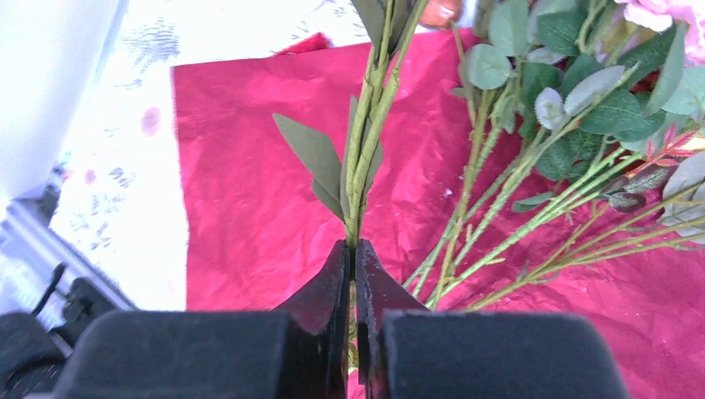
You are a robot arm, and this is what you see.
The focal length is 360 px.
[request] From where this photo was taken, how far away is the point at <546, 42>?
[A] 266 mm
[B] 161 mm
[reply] [A] 266 mm
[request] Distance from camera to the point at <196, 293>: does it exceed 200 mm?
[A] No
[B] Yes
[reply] [B] Yes
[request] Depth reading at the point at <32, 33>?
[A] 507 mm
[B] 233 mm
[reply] [A] 507 mm
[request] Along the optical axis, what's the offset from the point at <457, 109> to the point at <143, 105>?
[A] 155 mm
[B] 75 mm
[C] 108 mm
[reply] [A] 155 mm
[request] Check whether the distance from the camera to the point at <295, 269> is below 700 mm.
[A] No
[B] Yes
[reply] [B] Yes
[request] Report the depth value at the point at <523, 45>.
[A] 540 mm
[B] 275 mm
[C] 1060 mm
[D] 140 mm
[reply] [B] 275 mm
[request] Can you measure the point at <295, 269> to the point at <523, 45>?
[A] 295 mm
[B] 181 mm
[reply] [A] 295 mm
